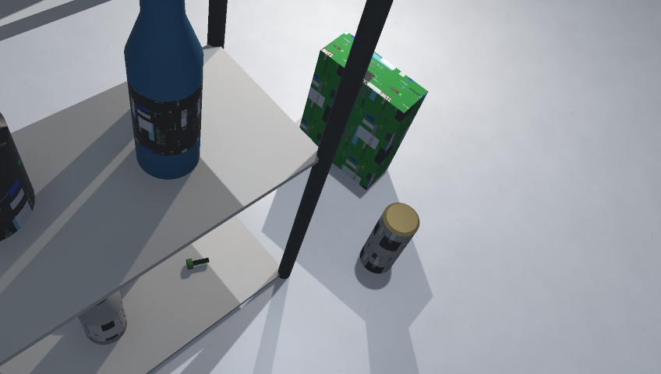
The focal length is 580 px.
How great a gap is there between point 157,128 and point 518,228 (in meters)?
0.70

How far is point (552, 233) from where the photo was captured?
3.307 ft

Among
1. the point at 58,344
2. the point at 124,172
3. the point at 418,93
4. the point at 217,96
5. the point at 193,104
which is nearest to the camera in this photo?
the point at 193,104

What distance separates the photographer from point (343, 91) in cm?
51.5

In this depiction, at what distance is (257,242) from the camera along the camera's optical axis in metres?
0.87

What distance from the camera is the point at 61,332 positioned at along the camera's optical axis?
0.75 m

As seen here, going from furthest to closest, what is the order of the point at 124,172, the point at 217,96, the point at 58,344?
the point at 58,344 > the point at 217,96 > the point at 124,172

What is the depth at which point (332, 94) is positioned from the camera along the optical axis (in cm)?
87.9

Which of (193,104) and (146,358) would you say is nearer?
(193,104)

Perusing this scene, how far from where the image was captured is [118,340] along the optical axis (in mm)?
758

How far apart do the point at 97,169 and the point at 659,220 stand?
3.229 feet

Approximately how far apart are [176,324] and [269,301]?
132mm

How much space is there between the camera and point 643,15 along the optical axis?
4.654 ft

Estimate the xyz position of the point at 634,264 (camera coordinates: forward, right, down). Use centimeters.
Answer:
(100.9, 52.6, 13.4)

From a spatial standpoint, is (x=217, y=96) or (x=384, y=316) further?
(x=384, y=316)

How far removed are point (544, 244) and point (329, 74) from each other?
47.1cm

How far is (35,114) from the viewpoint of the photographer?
0.92 m

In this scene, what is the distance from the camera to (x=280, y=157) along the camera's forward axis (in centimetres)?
59.5

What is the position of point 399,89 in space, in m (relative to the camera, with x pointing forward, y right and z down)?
(0.827, 0.098, -0.139)

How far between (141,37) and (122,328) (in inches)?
17.91

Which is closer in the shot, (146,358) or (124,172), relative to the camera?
(124,172)

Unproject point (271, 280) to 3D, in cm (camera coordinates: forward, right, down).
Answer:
(84.7, -8.6, 13.5)

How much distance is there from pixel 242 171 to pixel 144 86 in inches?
6.08
